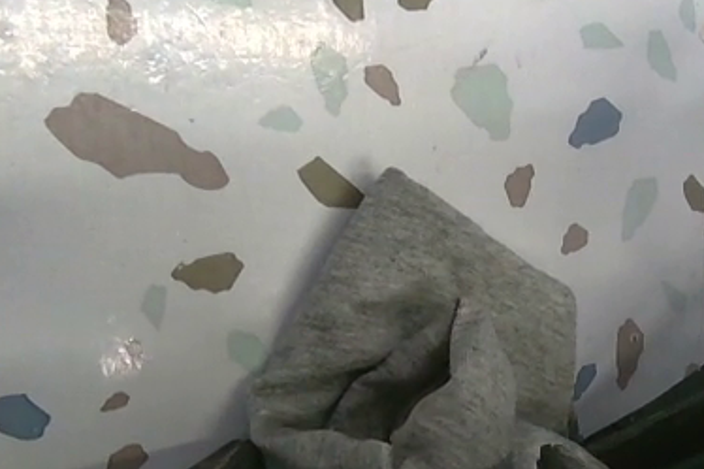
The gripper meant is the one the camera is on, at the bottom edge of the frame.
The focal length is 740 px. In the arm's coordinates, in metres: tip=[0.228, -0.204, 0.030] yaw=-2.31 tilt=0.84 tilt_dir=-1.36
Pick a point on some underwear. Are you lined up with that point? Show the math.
Underwear: pixel (428, 381)
Spot straight below the gripper: (399, 460)
Error right in the image ≈ 0.011 m
Error up in the image ≈ 0.013 m
Image right, in the arm's axes = (cos(yaw), sin(yaw)) = (cos(-2.31), sin(-2.31)) = (-0.674, -0.739)
Image up, in the arm's axes = (-sin(yaw), cos(yaw)) = (0.739, -0.674)
Move = error right × image right + error up × image up = 0.011 × (-0.674, -0.739) + 0.013 × (0.739, -0.674) = (0.002, -0.017) m
New position = tip + move = (0.228, -0.204) + (0.002, -0.017) = (0.230, -0.221) m
Distance to move = √(0.002² + (-0.017)²) = 0.017 m
Lined up (within 0.02 m)? 0.017 < 0.02, so yes
